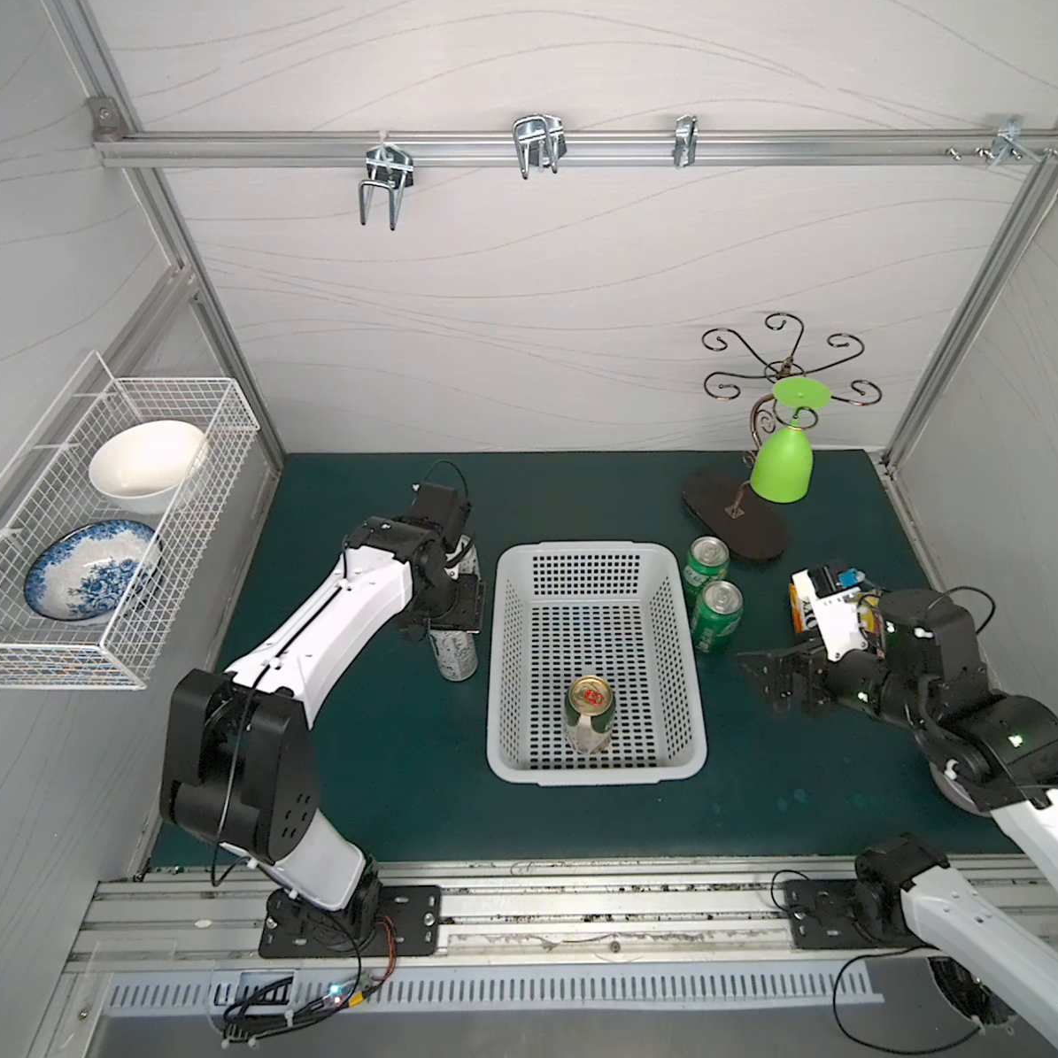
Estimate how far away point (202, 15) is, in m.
0.753
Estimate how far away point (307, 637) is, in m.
0.508
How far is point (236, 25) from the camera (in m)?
0.753
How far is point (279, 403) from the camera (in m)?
1.174
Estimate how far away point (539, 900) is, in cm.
77.1
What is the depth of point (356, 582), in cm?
56.8
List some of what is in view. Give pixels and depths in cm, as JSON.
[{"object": "green can", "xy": [708, 559], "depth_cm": 96.1}, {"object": "gold top green can", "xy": [590, 702], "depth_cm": 80.8}, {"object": "green can front", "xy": [720, 604], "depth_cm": 91.0}, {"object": "black metal cup stand", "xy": [749, 520], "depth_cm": 113.9}, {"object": "white bowl", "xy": [145, 451], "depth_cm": 73.0}, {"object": "right base cable", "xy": [833, 999], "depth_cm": 67.7}]
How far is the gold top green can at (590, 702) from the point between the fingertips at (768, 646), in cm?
22.8
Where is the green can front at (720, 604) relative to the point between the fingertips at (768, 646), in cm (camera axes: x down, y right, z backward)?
-2.4, -1.0, -18.1
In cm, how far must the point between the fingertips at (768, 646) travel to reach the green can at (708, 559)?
24.6
